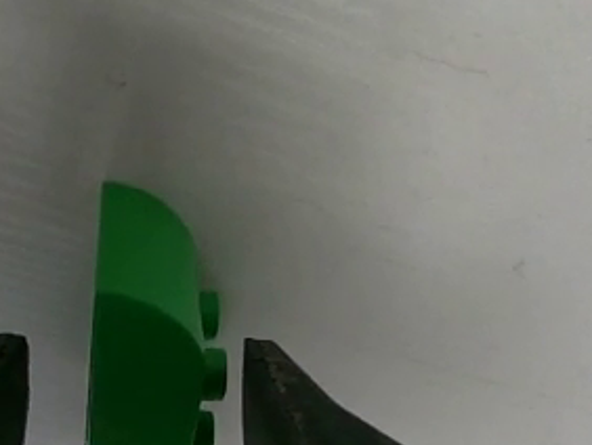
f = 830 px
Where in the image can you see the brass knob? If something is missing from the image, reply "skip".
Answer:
skip
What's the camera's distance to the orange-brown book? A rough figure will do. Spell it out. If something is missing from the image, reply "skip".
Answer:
skip
how far is the spot at pixel 452,309 from the spot at pixel 36,355 in real life
A rough figure will do. Spell it out.
Answer:
Nine centimetres
Give the pixel coordinates of a green lego. If something is missing from the image, reply "skip".
Answer:
145,341
How far does the camera sit from the spot at pixel 435,311? A rough figure will do. Spell it out.
Answer:
Eighteen centimetres
